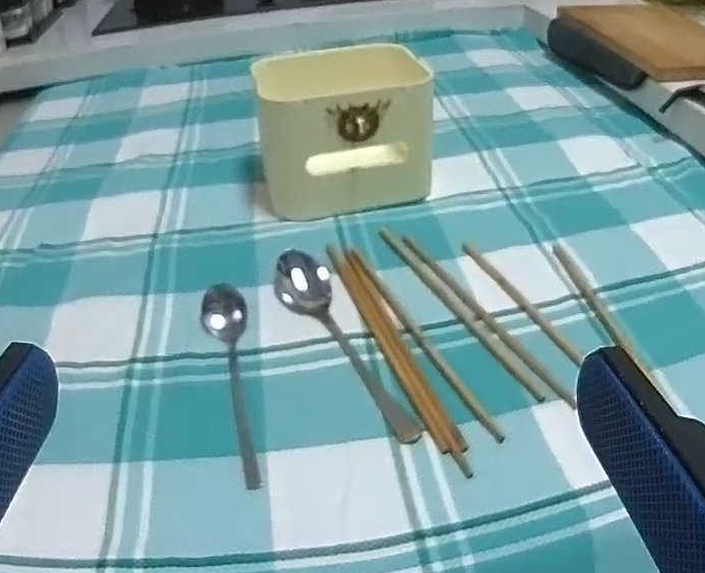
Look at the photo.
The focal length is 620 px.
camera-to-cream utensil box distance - 21.2 in
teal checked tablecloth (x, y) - (137, 526)
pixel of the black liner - no black liner in this image
